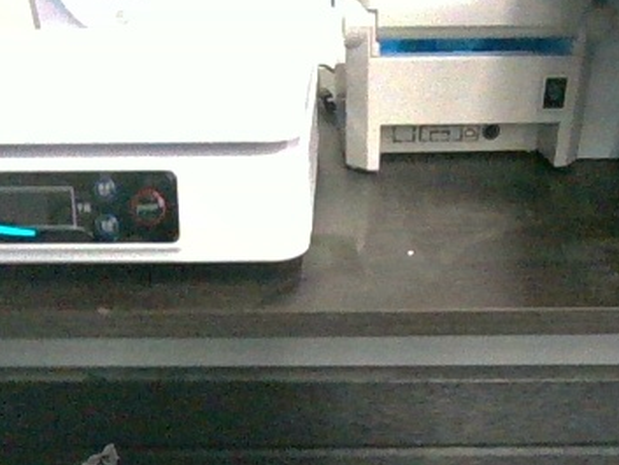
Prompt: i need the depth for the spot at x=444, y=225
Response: Roughly 44.1 cm from the viewpoint.

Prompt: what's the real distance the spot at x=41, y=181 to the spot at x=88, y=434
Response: They're about 13.5 cm apart.

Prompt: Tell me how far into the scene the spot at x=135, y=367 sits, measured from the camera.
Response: Maybe 35.9 cm.

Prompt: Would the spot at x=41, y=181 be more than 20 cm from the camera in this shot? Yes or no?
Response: yes

